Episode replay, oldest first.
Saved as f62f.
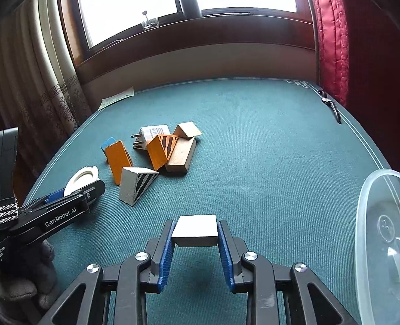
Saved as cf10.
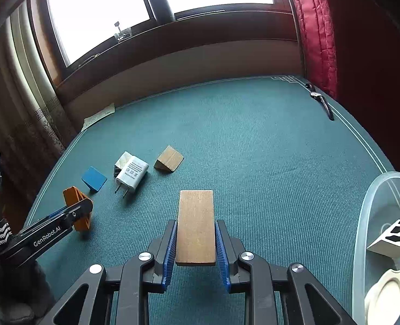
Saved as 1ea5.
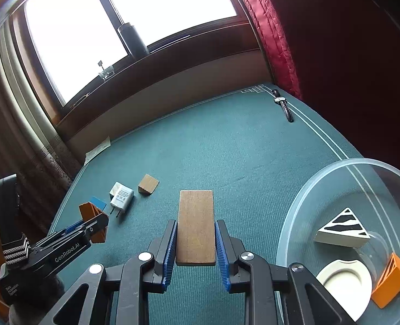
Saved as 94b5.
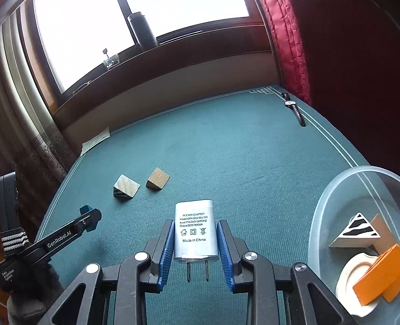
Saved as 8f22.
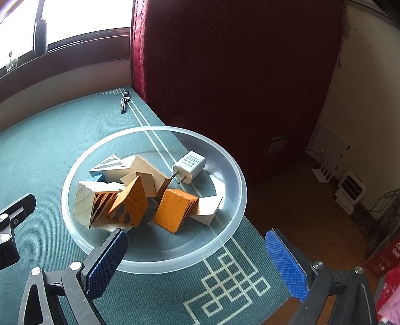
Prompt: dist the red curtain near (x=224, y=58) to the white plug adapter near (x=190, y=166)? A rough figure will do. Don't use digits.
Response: four hundred eighty-eight millimetres

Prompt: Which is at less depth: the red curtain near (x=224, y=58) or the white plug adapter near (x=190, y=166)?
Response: the white plug adapter

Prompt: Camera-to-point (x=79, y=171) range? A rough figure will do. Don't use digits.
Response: one hundred seventy-eight millimetres

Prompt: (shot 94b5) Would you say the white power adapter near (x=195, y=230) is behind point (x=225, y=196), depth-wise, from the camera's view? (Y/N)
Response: N

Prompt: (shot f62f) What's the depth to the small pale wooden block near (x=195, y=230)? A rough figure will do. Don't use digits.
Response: one hundred four millimetres

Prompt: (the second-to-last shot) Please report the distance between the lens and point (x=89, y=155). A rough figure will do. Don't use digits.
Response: four hundred ninety millimetres

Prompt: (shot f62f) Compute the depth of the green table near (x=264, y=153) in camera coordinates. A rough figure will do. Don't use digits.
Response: two hundred twelve millimetres

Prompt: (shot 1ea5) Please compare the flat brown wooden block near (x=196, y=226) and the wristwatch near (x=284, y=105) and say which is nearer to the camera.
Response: the flat brown wooden block

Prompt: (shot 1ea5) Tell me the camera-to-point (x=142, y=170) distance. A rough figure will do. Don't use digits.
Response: three hundred fifty-two millimetres

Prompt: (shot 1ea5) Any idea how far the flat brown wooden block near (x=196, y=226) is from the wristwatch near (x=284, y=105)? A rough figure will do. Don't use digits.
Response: three hundred twenty-four millimetres

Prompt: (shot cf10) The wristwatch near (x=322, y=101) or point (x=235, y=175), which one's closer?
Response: point (x=235, y=175)

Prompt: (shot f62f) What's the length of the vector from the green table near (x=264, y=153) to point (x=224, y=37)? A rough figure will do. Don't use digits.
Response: four hundred eighty millimetres

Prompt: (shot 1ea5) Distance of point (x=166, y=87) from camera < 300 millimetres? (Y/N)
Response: N

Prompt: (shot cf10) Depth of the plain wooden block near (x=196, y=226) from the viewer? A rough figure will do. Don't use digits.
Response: one hundred ten millimetres

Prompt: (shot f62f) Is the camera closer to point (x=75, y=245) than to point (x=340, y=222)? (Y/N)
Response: N

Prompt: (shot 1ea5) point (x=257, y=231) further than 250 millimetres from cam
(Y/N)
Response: N

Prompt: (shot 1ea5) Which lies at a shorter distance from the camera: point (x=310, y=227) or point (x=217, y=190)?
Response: point (x=310, y=227)

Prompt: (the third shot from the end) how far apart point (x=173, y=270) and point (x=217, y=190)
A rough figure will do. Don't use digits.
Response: one hundred twenty-two millimetres

